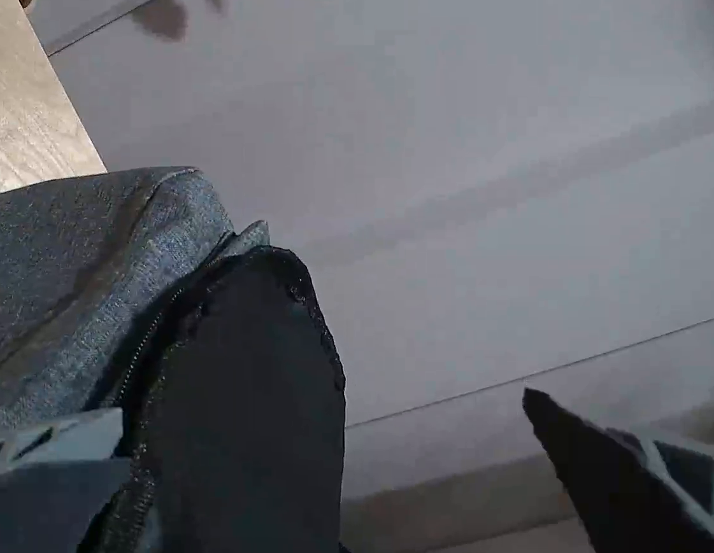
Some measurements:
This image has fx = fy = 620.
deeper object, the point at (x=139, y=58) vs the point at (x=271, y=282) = The point at (x=139, y=58).
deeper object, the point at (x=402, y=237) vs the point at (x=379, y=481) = The point at (x=379, y=481).
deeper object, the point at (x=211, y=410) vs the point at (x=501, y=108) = The point at (x=501, y=108).
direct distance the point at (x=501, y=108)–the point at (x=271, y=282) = 5 ft.
